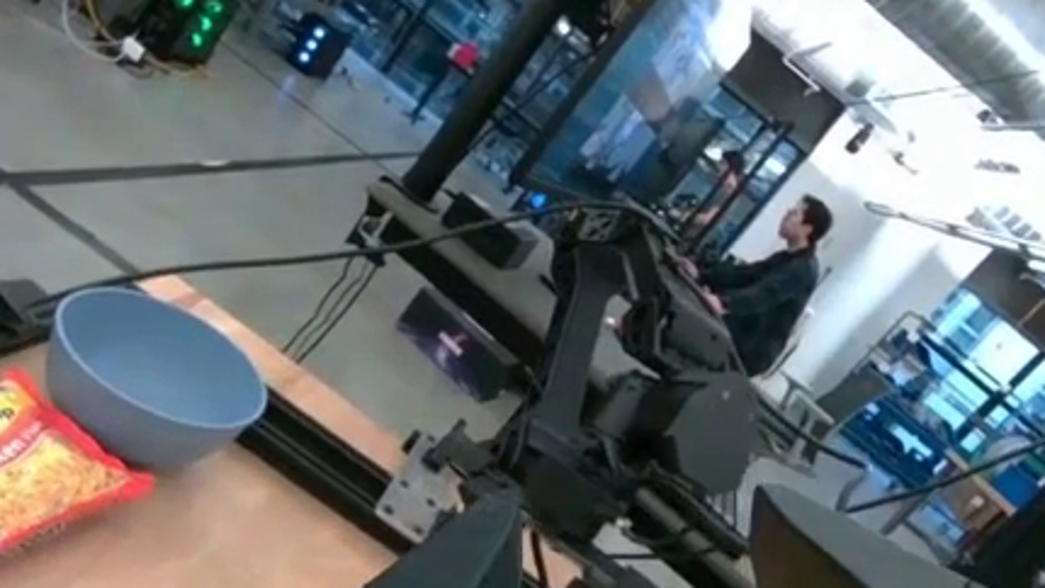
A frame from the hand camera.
Query: Could a parallel gripper set to 8.7 centimetres close around the blue bowl at pixel 154,382?
Result: no
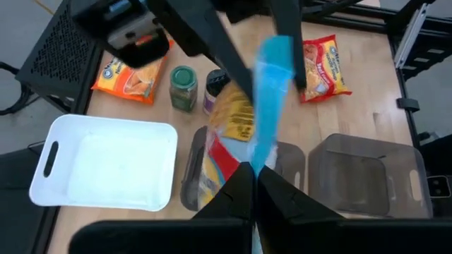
Query: Could a parallel gripper set to 8 centimetres close around the green-lidded jar at pixel 184,81?
Result: yes
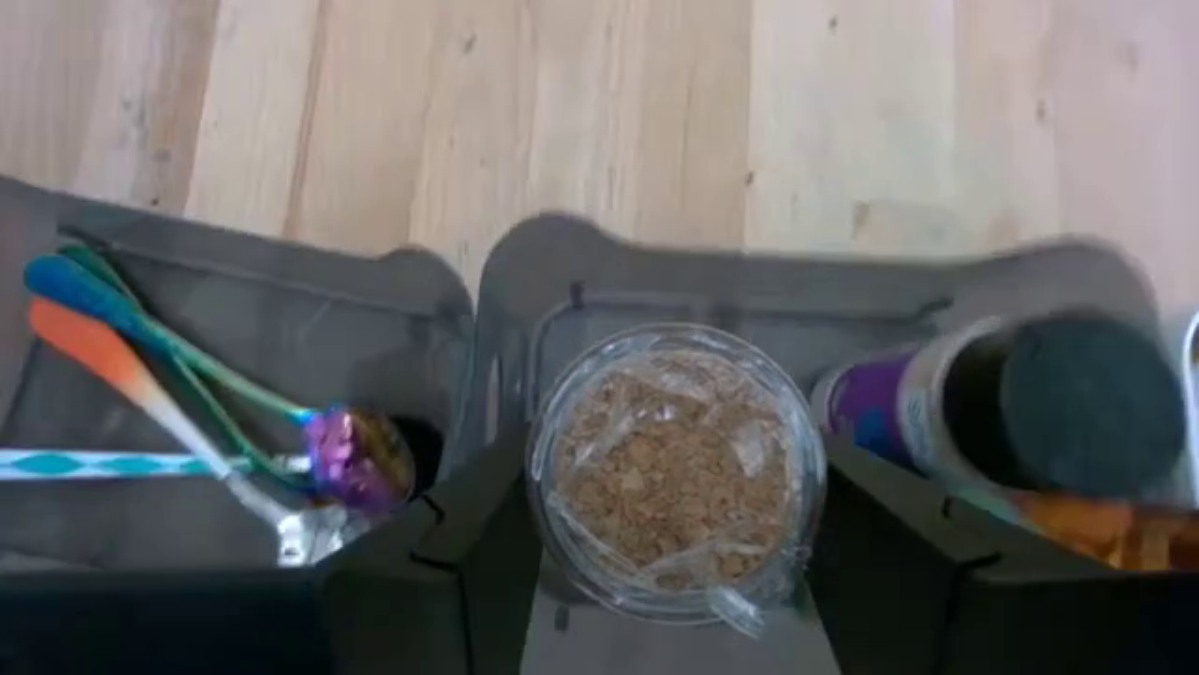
Query: Could a parallel gripper set to 2 centimetres close around the small spice jar at pixel 677,458?
Result: no
